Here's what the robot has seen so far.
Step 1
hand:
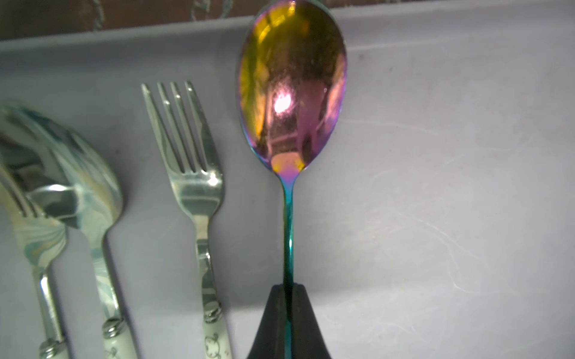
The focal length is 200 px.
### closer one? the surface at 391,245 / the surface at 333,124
The surface at 333,124

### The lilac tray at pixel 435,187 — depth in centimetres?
9.8 centimeters

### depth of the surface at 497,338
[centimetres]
11.8 centimeters

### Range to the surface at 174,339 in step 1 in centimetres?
10.9 centimeters

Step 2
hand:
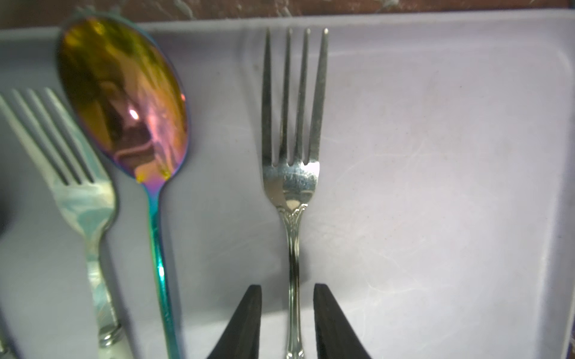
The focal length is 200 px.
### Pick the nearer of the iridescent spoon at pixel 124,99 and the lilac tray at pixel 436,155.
The iridescent spoon

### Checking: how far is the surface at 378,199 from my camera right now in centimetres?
10.6 centimeters

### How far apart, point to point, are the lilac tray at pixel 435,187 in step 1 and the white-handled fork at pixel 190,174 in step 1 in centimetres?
11.6 centimeters

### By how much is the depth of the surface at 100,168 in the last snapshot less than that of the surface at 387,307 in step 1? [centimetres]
2.5 centimeters

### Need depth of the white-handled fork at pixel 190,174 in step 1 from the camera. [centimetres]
9.2 centimeters

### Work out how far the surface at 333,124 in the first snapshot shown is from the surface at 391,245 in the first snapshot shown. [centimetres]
6.9 centimeters

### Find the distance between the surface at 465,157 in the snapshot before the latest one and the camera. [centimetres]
9.6 centimeters

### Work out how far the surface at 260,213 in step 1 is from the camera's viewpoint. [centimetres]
9.7 centimeters

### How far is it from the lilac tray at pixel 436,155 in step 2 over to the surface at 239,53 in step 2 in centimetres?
10.8 centimeters

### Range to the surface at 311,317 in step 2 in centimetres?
11.2 centimeters

